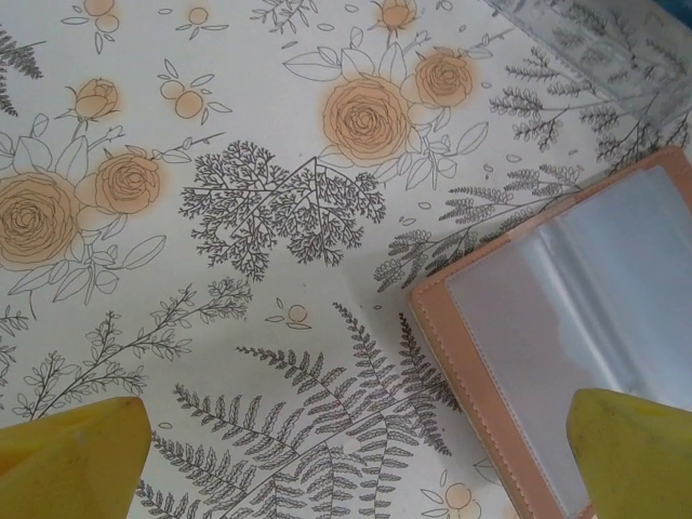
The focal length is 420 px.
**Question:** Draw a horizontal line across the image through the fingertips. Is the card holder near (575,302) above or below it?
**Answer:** above

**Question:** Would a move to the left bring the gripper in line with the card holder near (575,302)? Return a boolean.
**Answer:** false

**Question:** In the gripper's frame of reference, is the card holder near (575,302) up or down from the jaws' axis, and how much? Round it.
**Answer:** down by 2 centimeters

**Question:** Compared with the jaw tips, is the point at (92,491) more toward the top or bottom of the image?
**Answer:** bottom

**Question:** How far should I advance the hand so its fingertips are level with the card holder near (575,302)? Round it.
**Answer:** 8 centimeters

